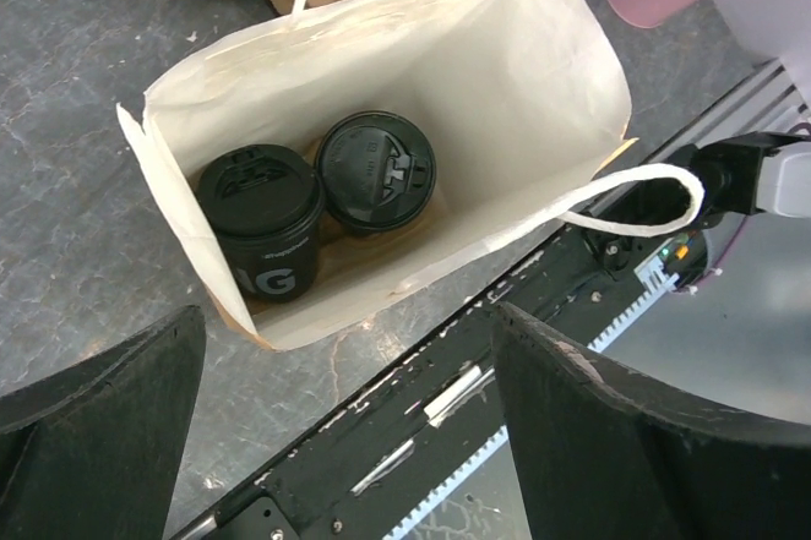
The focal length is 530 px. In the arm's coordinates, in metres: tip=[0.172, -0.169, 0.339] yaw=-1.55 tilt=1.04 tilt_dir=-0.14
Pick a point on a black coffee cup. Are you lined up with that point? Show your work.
Black coffee cup: at (259, 191)
Going straight down, the gripper lands at: (253, 319)
Error right in the picture ~ -0.004 m
Error up in the picture ~ 0.084 m
Picture right, in the arm's axes = (cos(yaw), sin(yaw)) = (cos(-1.55), sin(-1.55)) = (0.021, -1.000)
Picture up, in the arm's axes = (-sin(yaw), cos(yaw)) = (1.000, 0.021)
Move = error right * picture right + error up * picture up = -0.004 * (0.021, -1.000) + 0.084 * (1.000, 0.021) = (0.084, 0.006) m
Goal = tip + move = (0.172, -0.169) + (0.084, 0.006) = (0.256, -0.163) m
Distance to move = sqrt(0.084**2 + 0.006**2) = 0.084 m
Lined up (within 0.02 m)? 0.084 >= 0.02, so no
